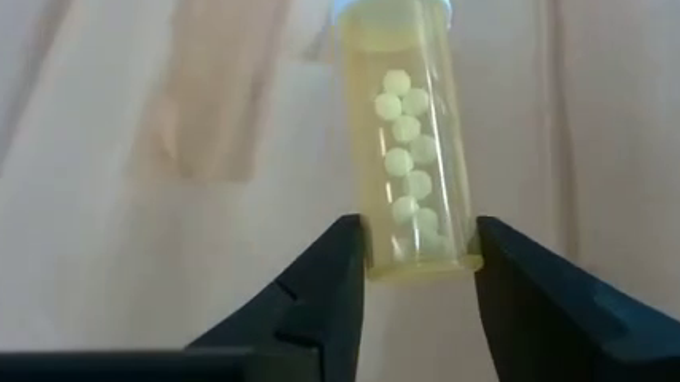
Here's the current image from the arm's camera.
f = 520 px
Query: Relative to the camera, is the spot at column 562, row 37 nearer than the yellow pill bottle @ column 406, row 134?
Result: No.
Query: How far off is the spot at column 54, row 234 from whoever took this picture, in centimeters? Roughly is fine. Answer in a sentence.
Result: The spot at column 54, row 234 appears at a camera distance of 17 cm.
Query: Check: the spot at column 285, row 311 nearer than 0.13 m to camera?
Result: Yes.
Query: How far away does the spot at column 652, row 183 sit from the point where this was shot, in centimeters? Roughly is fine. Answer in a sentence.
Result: Relative to the camera, the spot at column 652, row 183 sits at a depth of 15 cm.
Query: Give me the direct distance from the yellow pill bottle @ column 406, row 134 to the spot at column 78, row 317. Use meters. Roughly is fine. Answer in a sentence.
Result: The Euclidean distance from the yellow pill bottle @ column 406, row 134 to the spot at column 78, row 317 measures 0.12 m.
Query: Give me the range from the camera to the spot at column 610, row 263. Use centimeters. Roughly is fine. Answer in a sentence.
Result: Relative to the camera, the spot at column 610, row 263 sits at a depth of 15 cm.
